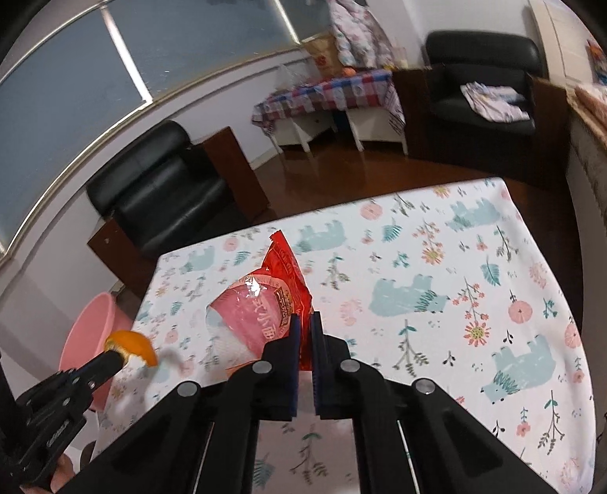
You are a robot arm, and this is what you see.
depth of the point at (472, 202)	21 cm.
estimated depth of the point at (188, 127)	153 cm.
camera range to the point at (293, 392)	7 cm.
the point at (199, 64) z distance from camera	136 cm.
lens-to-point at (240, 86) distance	168 cm.
